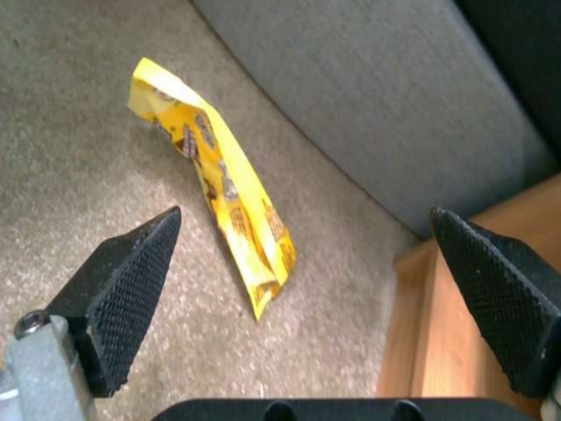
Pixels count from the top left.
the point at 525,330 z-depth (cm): 7.4
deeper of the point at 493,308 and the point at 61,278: point at 61,278
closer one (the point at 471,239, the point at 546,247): point at 471,239
